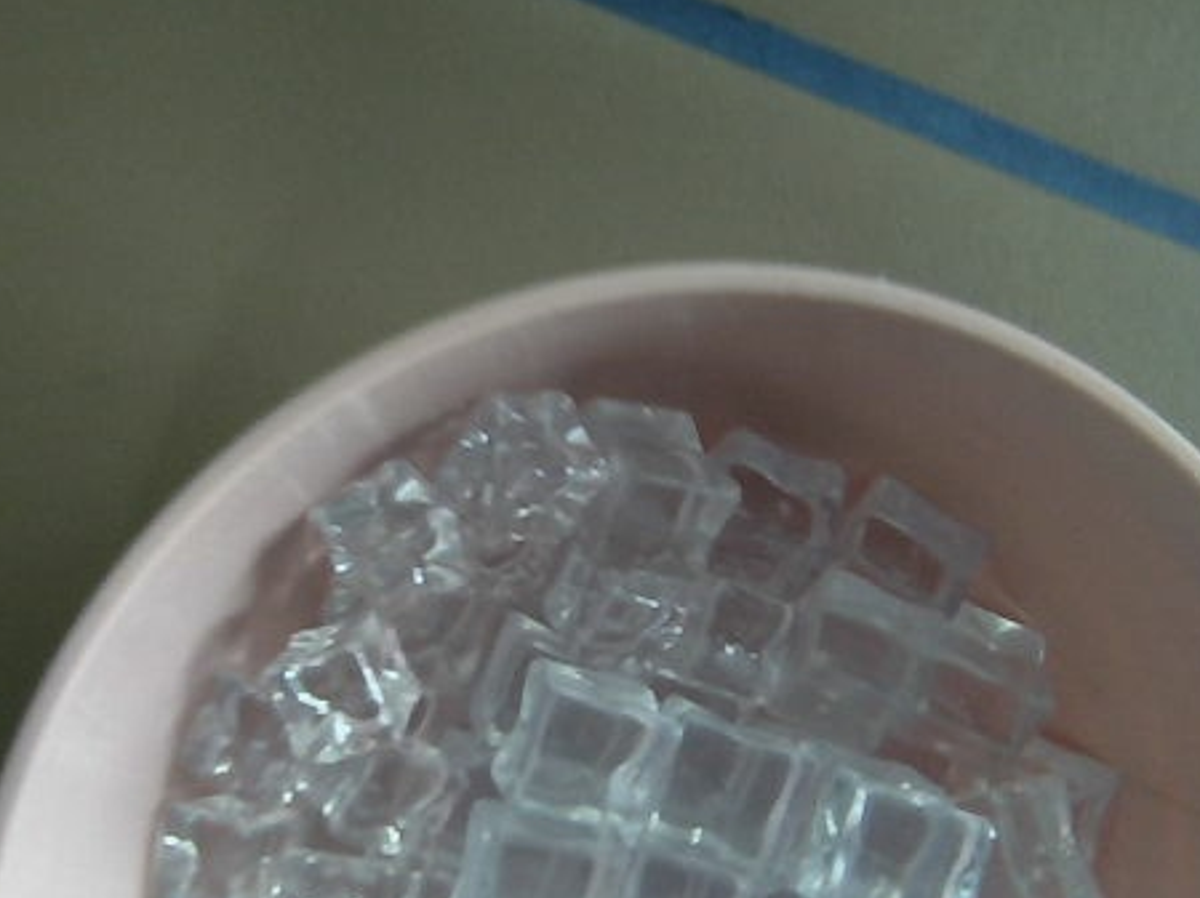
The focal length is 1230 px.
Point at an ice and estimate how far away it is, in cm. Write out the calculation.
Location: (585, 744)
Opposite edges: (559, 814), (612, 677)
Span in the image = √((612 - 559)² + (814 - 677)²) = 147 px
Actual span ≈ 2.4 cm
Depth = focal length × actual span / span in the image = 1230 × 2.4 / 147 = 20.1 cm
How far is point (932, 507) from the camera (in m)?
0.22
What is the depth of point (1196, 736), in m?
0.20
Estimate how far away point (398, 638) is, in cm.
20.8
